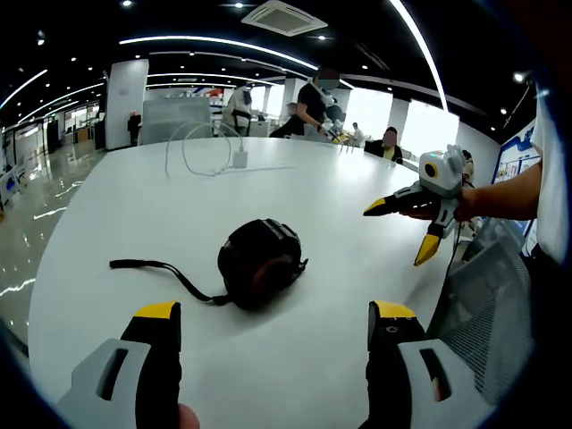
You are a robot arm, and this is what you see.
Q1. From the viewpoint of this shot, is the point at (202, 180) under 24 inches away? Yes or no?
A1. Yes

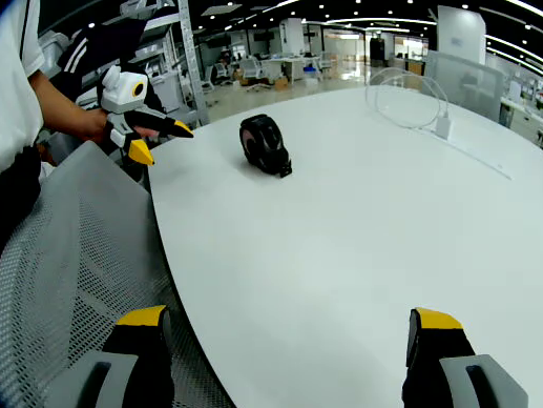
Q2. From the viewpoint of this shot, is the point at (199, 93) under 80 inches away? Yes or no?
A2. Yes

